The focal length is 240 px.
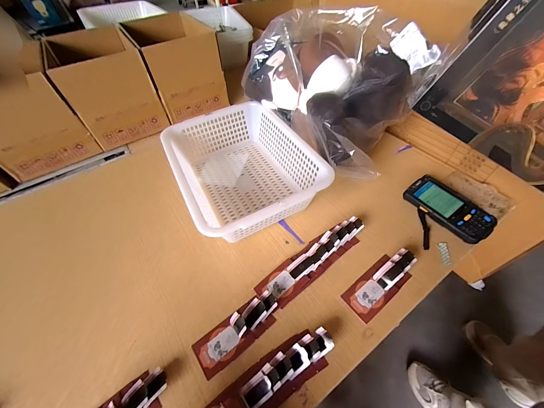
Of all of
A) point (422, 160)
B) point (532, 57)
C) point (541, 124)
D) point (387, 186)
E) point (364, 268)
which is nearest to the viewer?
point (532, 57)

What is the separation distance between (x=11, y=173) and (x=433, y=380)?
144.5 cm

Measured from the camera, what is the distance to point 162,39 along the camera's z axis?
837mm

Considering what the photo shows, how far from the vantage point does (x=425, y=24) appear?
47.8cm

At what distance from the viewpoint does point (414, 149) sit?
2.056ft

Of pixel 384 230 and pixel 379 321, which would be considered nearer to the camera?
pixel 379 321

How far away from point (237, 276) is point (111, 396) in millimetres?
234

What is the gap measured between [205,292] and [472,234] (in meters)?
0.491

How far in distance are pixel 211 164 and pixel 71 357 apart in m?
0.452

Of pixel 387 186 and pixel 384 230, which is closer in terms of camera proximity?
pixel 384 230

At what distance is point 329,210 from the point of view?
0.515 meters

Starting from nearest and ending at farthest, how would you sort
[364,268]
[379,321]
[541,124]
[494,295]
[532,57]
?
[532,57]
[541,124]
[379,321]
[364,268]
[494,295]

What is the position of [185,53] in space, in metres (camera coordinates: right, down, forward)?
(-0.238, -0.418, 0.650)

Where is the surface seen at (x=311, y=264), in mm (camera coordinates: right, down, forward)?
(69, 106, 415)

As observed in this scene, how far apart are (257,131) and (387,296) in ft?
1.602

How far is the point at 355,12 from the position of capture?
42.1cm

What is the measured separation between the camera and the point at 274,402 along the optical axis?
314mm

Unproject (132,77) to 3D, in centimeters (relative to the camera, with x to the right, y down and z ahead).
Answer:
(-42.9, -38.9, 72.3)

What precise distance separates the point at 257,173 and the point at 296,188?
113mm

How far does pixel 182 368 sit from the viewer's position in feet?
1.138

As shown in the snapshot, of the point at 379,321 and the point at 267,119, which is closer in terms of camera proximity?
the point at 379,321

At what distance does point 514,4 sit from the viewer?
0.610 feet

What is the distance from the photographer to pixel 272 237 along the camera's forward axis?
1.560 ft
